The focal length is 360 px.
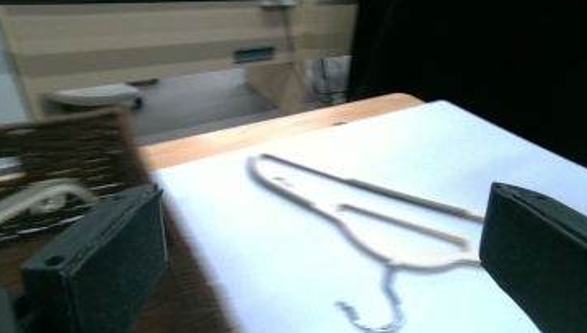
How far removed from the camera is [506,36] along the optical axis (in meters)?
1.114

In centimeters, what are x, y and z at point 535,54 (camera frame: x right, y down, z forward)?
(70.4, -32.5, 104.9)

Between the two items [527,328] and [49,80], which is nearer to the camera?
[527,328]

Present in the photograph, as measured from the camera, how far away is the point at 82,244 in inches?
2.50

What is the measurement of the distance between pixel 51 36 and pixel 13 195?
1143 millimetres

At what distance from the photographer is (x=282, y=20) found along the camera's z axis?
1.617m

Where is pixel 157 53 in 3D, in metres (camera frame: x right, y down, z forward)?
(-0.538, -0.447, 1.394)

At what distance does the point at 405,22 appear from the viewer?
4.771 feet

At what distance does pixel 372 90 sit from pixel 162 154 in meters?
1.283

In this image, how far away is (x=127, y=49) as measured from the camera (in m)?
1.334

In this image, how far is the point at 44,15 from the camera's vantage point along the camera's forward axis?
44.89 inches

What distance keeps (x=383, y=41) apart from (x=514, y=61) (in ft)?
1.763

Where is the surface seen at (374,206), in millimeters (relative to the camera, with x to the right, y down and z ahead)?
(98, 49, 434)

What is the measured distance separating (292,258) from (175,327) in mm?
127

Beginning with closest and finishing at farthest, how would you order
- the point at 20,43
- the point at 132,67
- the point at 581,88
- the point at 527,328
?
the point at 527,328
the point at 581,88
the point at 20,43
the point at 132,67

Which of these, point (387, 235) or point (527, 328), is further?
point (387, 235)

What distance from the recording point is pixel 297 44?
5.657ft

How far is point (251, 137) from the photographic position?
57.8 centimetres

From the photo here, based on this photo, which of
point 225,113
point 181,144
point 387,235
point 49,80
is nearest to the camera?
point 387,235

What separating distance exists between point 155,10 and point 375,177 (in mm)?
1197

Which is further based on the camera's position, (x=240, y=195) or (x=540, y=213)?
(x=240, y=195)

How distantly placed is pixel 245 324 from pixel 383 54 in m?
1.455

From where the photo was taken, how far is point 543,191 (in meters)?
0.495
